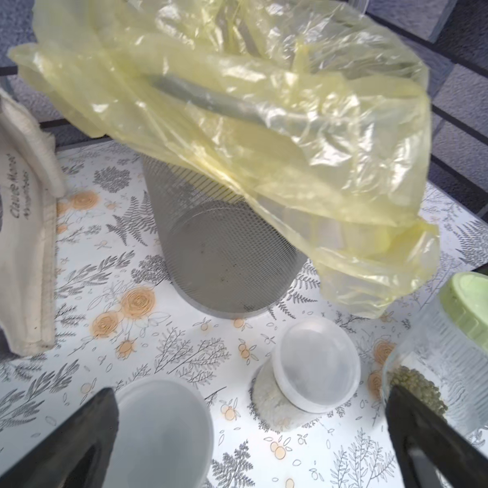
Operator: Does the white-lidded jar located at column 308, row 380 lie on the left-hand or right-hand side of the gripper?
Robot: right
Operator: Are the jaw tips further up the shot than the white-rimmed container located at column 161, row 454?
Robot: yes
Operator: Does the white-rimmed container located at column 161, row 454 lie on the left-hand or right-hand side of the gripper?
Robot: left
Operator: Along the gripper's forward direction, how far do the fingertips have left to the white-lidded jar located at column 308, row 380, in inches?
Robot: approximately 2.9 in
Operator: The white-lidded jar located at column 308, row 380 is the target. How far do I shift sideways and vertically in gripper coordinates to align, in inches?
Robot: right: 1.7 in / down: 3.4 in
